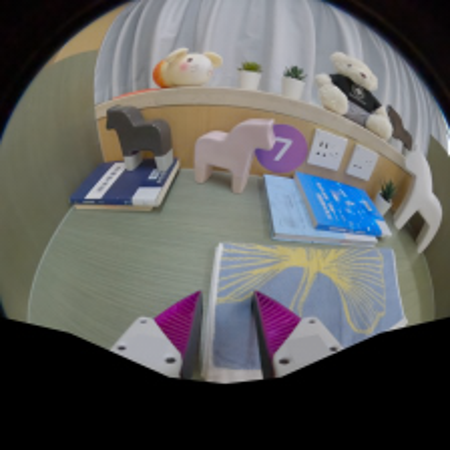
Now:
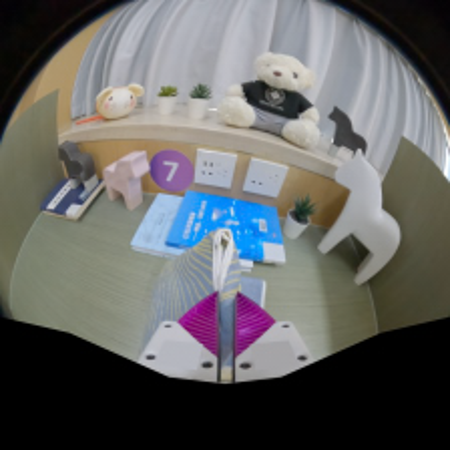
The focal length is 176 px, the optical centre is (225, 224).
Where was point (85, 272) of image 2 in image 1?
[210, 286]
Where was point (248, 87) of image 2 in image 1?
[335, 79]
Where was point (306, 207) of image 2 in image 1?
[390, 189]
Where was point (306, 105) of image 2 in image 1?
[378, 103]
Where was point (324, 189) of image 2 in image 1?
[394, 174]
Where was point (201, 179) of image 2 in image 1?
[314, 160]
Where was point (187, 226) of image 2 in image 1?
[324, 207]
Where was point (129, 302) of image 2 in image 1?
[304, 307]
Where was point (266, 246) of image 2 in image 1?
[378, 223]
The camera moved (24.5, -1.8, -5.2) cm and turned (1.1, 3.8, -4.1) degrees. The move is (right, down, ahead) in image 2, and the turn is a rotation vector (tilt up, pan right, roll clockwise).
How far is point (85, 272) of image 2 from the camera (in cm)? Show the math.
In image 1: (210, 286)
Lens distortion: too large to triangulate
Depth by eye: about 25.8 cm
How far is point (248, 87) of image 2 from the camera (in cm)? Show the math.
In image 1: (335, 79)
Lens distortion: too large to triangulate
Depth by eye: about 33.2 cm
